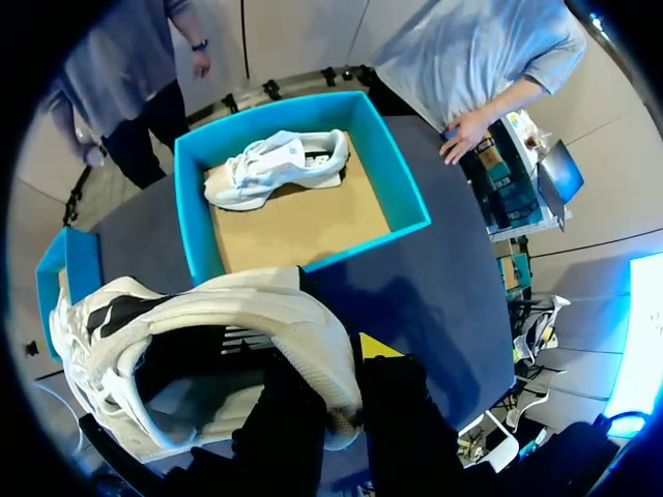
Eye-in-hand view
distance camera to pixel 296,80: 1329 millimetres
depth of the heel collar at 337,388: 67 millimetres
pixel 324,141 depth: 380 millimetres
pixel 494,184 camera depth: 1125 millimetres
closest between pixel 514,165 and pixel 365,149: Pixel 365,149
